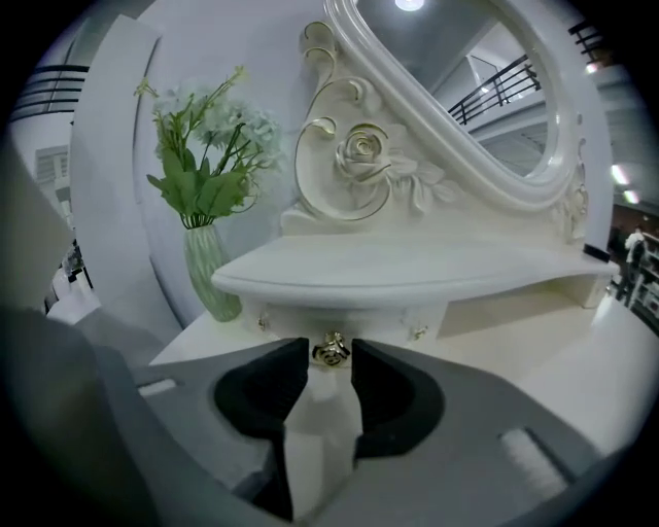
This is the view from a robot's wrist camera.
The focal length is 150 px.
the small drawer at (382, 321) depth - 113 millimeters
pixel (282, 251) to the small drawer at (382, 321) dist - 111 millimeters
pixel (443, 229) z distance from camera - 185 millimeters
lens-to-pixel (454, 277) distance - 79 millimeters
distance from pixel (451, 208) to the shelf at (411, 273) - 163 millimeters
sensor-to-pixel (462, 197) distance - 165 millimeters
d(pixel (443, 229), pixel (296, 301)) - 213 millimeters
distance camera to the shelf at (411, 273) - 90 millimeters
